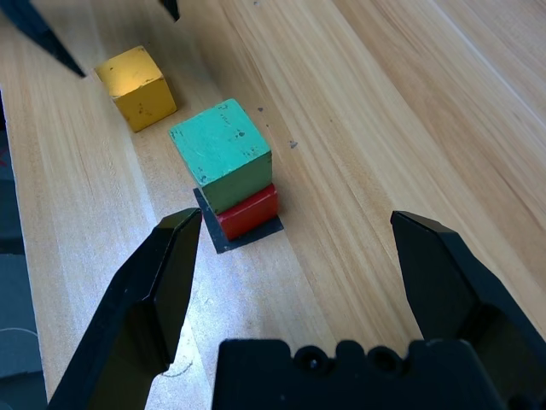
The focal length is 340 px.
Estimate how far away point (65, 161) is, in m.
0.262
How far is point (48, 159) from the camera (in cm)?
26.3
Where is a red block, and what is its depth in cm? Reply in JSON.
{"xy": [249, 212], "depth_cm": 21.1}
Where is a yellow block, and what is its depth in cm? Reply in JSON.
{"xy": [136, 88], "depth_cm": 24.3}
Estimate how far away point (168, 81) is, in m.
0.294
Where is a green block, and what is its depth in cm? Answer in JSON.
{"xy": [224, 155], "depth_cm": 17.6}
